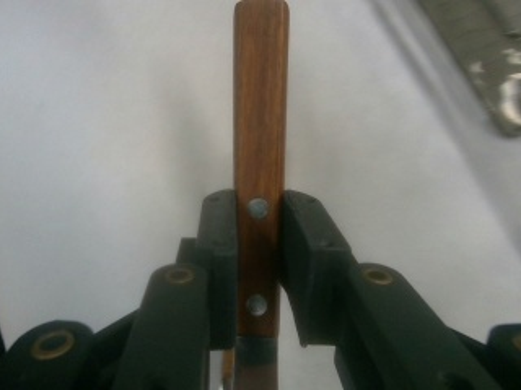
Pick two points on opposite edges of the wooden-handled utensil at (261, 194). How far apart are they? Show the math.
True size ≈ 1.2 cm
Endpoints: (235, 194), (282, 195)
Size in the image = √((282 - 235)² + (195 - 194)²) = 47 px
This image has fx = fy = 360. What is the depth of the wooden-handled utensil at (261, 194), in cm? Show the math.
Distance = focal length · true size / size in the image = 360 · 1.2 / 47 = 9.2 cm
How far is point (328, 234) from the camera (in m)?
0.073
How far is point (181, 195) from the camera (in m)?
0.157
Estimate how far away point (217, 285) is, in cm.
6.9
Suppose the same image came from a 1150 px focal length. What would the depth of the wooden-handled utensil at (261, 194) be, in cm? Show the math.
Distance = focal length · true size / size in the image = 1150 · 1.2 / 47 = 29.4 cm
